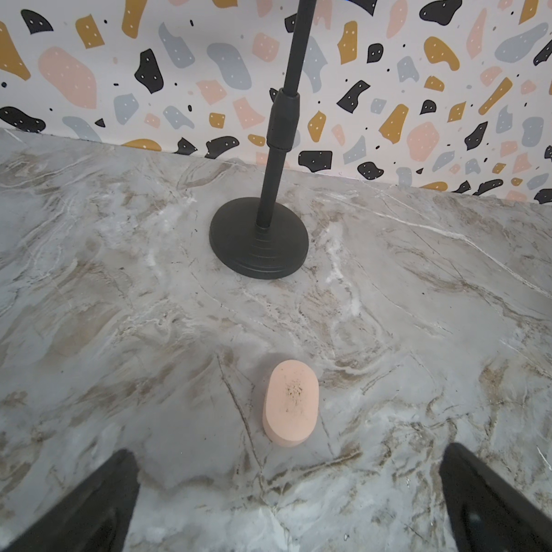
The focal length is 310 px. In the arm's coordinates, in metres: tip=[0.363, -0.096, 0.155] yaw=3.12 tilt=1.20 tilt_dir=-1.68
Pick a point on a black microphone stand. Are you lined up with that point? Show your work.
Black microphone stand: at (257, 232)
Spot straight below the gripper: (235, 530)
Gap right in the picture ~ -0.003 m
Gap up in the picture ~ 0.247 m
Picture right, in the arm's axes = (cos(yaw), sin(yaw)) = (cos(3.12), sin(3.12)) = (-1.000, 0.022)
Picture up, in the arm's axes = (-sin(yaw), cos(yaw)) = (-0.022, -1.000)
Move = gap right * picture right + gap up * picture up = -0.003 * (-1.000, 0.022) + 0.247 * (-0.022, -1.000) = (-0.002, -0.247) m
New position = tip + move = (0.363, -0.096) + (-0.002, -0.247) = (0.361, -0.343) m
Length of the move = sqrt((-0.002)**2 + (-0.247)**2) = 0.247 m
Lined up (within 0.02 m)? 0.247 >= 0.02, so no
